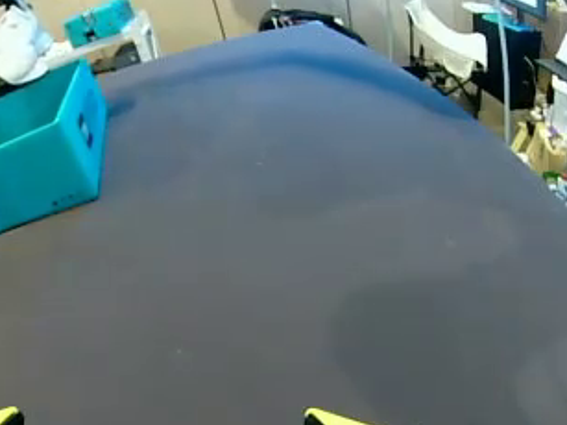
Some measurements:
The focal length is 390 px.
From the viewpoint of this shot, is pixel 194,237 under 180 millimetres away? no
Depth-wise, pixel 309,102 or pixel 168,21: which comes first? pixel 309,102
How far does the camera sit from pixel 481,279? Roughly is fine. 378 millimetres
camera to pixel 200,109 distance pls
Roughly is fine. 718 millimetres
